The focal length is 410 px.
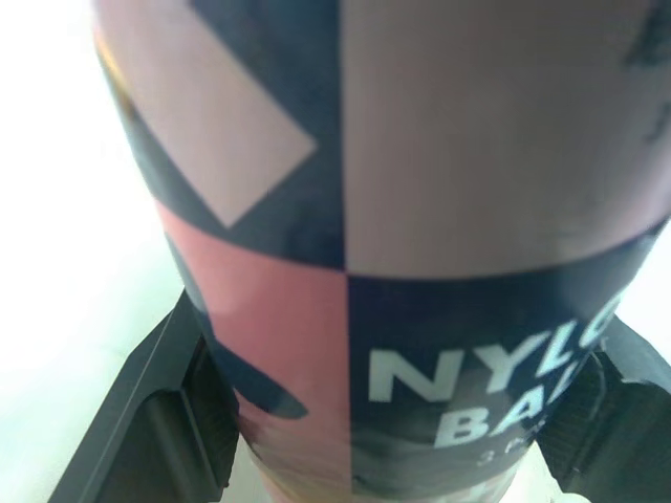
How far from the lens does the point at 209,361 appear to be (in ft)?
0.21

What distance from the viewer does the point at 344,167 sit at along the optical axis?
0.04m

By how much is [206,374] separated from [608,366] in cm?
6.0

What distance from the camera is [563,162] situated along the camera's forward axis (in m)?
0.04

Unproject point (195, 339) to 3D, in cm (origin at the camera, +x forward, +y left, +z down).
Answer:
(6.5, 2.2, 1.4)

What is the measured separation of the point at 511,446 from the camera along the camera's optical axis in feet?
0.20

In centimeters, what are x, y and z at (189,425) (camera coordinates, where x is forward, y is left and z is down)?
(6.2, 2.2, 2.6)

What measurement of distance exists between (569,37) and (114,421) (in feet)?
0.23

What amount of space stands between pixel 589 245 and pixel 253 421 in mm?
52

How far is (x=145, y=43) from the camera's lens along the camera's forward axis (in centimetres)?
4.2

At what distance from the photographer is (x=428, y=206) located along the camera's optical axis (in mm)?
43

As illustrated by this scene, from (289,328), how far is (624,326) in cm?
5.2

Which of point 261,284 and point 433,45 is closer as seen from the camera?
point 433,45

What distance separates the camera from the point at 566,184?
0.04 metres

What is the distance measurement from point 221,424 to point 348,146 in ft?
0.17

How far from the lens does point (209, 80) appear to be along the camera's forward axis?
4.1 cm

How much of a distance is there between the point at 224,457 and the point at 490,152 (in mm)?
64

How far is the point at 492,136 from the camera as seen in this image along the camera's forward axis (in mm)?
39

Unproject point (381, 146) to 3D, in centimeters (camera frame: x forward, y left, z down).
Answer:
(4.0, -0.4, -1.0)

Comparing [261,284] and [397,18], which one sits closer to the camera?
[397,18]
